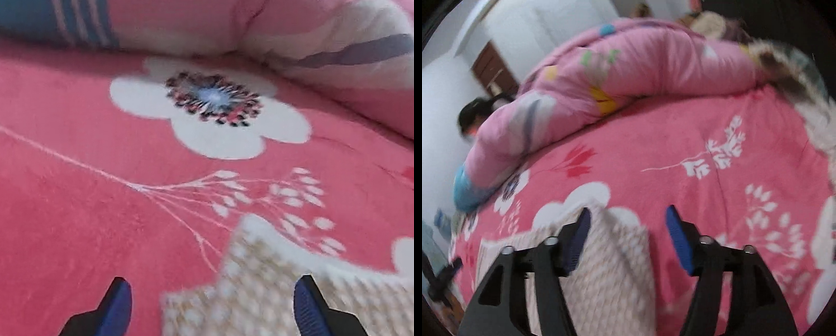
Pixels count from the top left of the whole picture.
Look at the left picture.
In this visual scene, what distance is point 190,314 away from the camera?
0.18 m

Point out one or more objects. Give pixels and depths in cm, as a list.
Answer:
- bedspread [16,207]: 23.2 cm

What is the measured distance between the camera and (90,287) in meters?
0.20

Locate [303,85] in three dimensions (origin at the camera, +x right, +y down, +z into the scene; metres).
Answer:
(0.158, -0.139, 0.542)

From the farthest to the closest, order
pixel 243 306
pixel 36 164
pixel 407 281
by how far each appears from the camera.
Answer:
1. pixel 36 164
2. pixel 407 281
3. pixel 243 306

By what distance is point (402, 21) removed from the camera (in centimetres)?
44.0

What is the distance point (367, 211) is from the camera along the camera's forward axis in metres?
0.35

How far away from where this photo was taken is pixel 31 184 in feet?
0.83

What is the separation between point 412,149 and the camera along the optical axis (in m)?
0.52

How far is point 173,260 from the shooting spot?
24.0 cm

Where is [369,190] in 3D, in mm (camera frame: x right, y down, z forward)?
(199, 24, 388)

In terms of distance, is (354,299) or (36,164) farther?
(36,164)

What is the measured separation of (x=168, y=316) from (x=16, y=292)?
10.1cm

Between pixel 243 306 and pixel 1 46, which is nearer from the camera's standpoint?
pixel 243 306

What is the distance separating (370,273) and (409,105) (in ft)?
1.24

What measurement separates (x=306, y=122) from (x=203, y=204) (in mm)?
231

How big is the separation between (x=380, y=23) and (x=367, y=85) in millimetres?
103

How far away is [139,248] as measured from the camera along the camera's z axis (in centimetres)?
23.9
